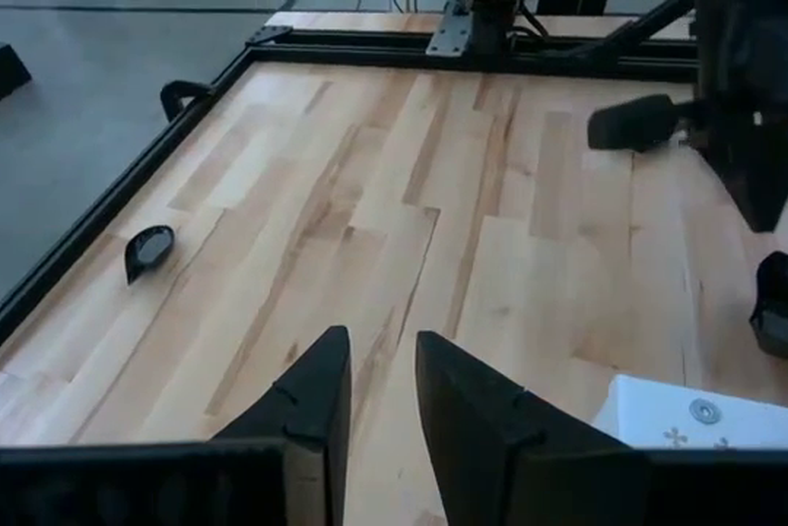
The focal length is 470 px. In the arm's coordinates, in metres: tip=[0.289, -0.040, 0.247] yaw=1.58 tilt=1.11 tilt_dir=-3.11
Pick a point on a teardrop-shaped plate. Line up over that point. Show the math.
Teardrop-shaped plate: pixel (151, 246)
Spot straight below the gripper: below the picture
Error right in the picture ~ -0.224 m
Error up in the picture ~ 0.294 m
Picture right, in the arm's axes = (cos(yaw), sin(yaw)) = (cos(1.58), sin(1.58)) = (-0.009, 1.000)
Picture up, in the arm's axes = (-sin(yaw), cos(yaw)) = (-1.000, -0.009)
Move = error right * picture right + error up * picture up = -0.224 * (-0.009, 1.000) + 0.294 * (-1.000, -0.009) = (-0.292, -0.227) m
Goal = tip + move = (0.289, -0.040) + (-0.292, -0.227) = (-0.003, -0.267) m
Distance to move = sqrt((-0.292)**2 + (-0.227)**2) = 0.370 m
Lined up before moving (within 0.02 m)? 0.370 >= 0.02, so no
